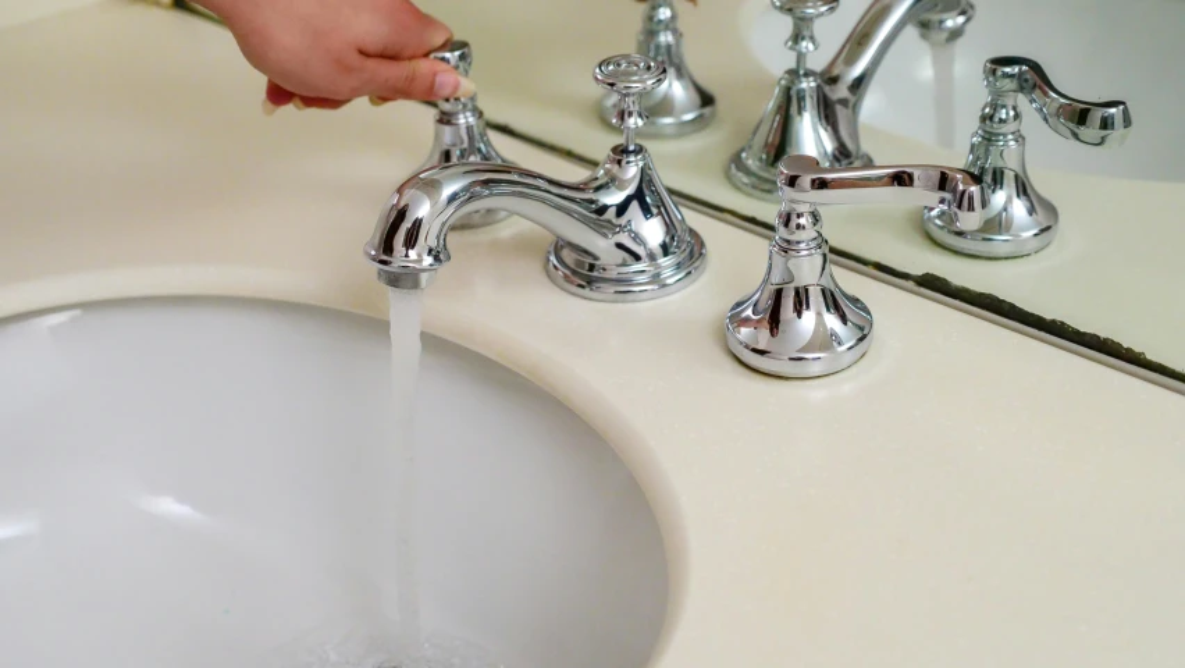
Q: Can you estimate how long the chrome faucet handle at 805,273 is? Roughly is fine.
A: About 9 cm.
Q: Width of the chrome faucet handle at 805,273 please. Roughly is fine.
A: About 5 cm.
Q: The chrome faucet handle at 805,273 — depth? Roughly is fine.
A: About 66 cm.
Q: How distant is the chrome faucet handle at 805,273 from the chrome faucet at 580,215? Roughly is fine.
A: About 9 cm.
